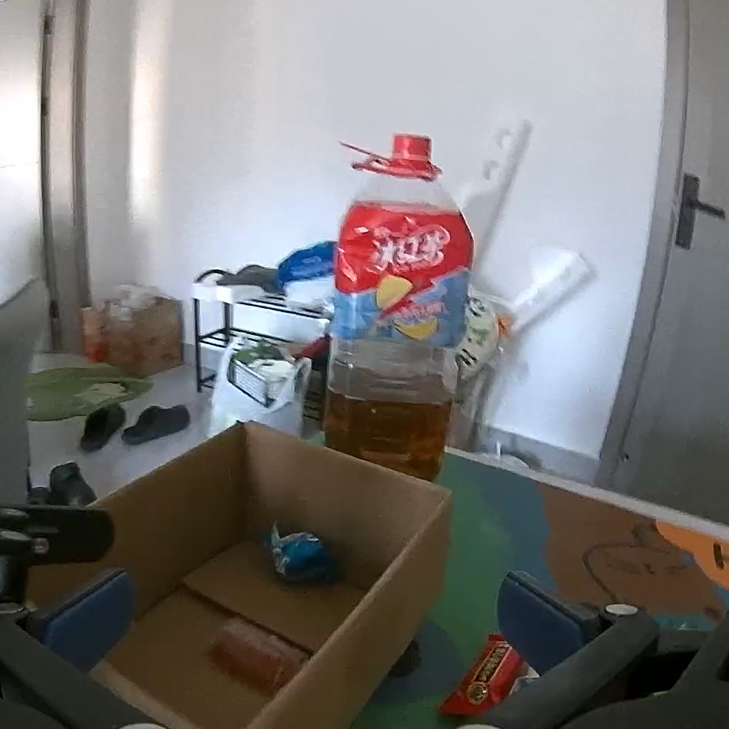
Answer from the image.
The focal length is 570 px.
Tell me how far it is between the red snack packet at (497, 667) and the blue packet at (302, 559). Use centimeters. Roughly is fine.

14

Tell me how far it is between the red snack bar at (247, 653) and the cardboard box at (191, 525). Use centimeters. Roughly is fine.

10

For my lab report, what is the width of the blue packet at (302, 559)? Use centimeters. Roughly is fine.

3

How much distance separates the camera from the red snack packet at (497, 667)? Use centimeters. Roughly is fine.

31

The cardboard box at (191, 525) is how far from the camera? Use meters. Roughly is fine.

0.37

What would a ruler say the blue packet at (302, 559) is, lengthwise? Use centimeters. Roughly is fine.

5

